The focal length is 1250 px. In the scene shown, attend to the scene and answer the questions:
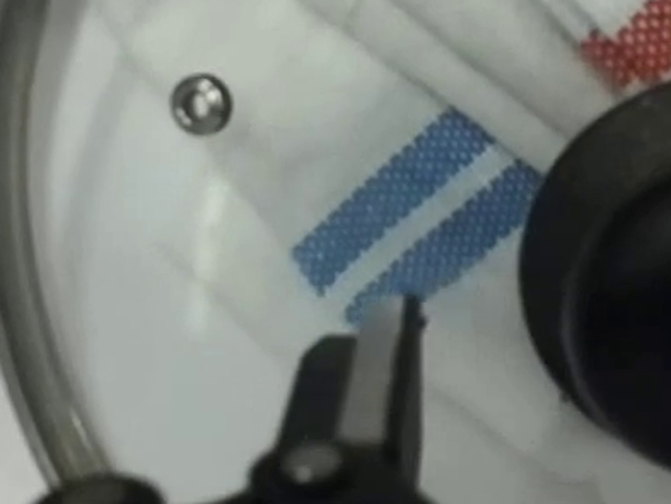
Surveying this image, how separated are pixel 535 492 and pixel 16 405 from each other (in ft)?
0.303

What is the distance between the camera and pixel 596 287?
167 millimetres

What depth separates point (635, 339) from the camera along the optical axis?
0.540 ft

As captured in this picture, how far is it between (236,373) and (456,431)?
4.4 centimetres

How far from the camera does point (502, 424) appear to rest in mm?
222

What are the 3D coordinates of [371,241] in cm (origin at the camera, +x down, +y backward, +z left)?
(-0.2, -22.3, -0.7)

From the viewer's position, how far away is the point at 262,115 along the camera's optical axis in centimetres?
22.2

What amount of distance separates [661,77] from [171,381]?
0.111 m

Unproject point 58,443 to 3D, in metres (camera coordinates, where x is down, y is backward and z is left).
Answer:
(0.033, -0.230, 0.048)

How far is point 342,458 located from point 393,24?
104 mm

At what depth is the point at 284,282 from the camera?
0.234m

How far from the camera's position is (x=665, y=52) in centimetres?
18.1

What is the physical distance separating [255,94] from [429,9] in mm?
40

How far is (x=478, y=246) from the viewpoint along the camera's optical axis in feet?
0.723

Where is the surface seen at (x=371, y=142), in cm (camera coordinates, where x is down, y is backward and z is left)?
(-1.9, -22.0, -0.7)

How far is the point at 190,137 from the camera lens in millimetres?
232

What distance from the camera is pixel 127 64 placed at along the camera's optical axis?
0.232 metres
